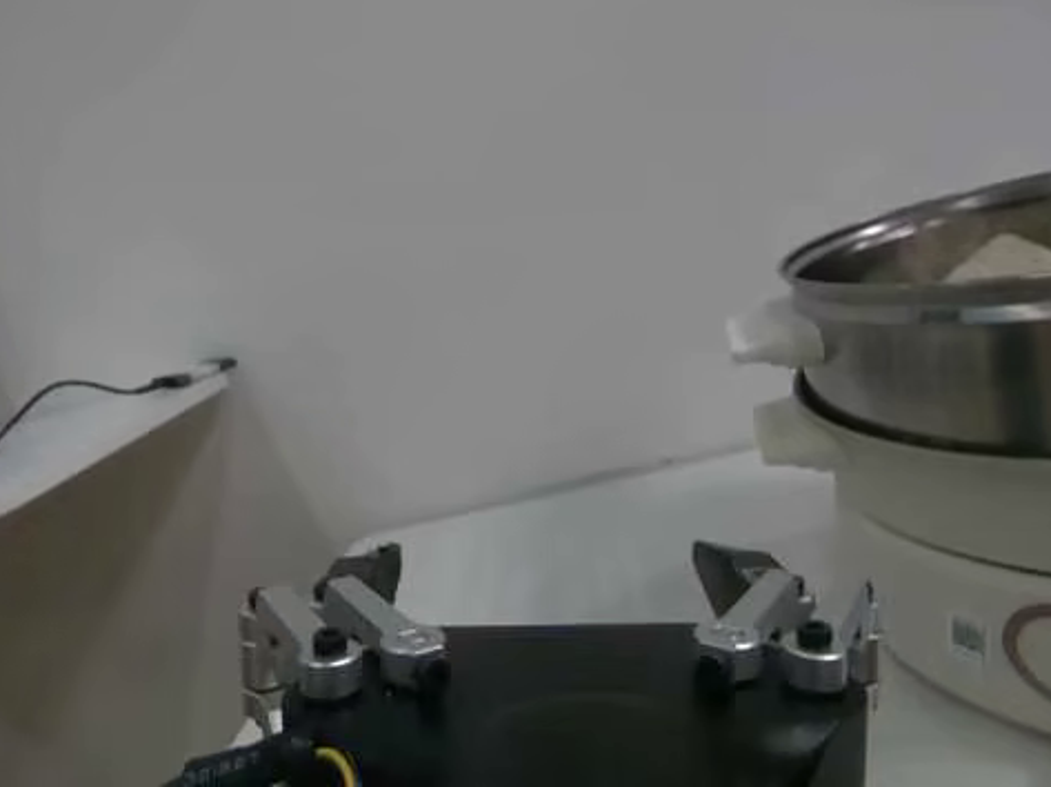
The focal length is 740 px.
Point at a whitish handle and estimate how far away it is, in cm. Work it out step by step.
Pixel: (774, 336)
Edge pixels: (729, 333), (821, 333)
Apparent span = 821 - 729 = 92 px
True span: about 5.0 cm
Distance = focal length * true span / apparent span = 740 * 5.0 / 92 = 40.2 cm
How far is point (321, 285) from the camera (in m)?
0.756
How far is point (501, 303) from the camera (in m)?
0.745
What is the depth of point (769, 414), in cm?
43.8
